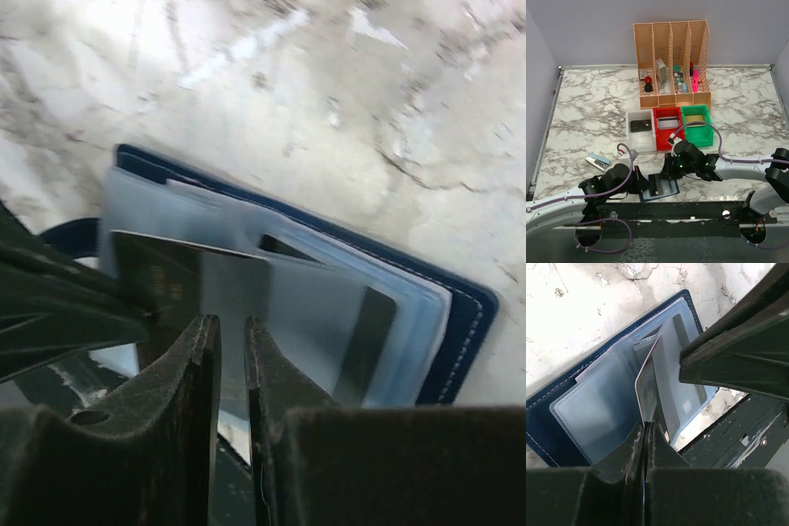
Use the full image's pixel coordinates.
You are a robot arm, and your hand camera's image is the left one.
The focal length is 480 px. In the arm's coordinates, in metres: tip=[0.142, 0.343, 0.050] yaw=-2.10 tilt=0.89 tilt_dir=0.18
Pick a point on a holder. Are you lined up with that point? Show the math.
Holder: at (460, 318)
Where the gripper would land if lowered straight down: (294, 298)
Offset right in the picture ≈ 0.058 m
Offset up in the picture ≈ 0.005 m, after correcting for the viewing angle (in raw pixels, the point is below the landing spot)
Picture right, in the arm's axes = (cos(yaw), sin(yaw)) = (cos(-2.10), sin(-2.10)) = (-0.505, -0.863)
Picture up, in the arm's axes = (-sin(yaw), cos(yaw)) = (0.863, -0.505)
Move = offset right * picture right + offset up * picture up = 0.058 * (-0.505, -0.863) + 0.005 * (0.863, -0.505) = (-0.025, -0.053) m
Goal = tip + move = (0.142, 0.343) + (-0.025, -0.053) = (0.117, 0.290) m
Length of the move = sqrt((-0.025)^2 + (-0.053)^2) = 0.059 m
Lined up (within 0.02 m)? 0.059 >= 0.02, so no
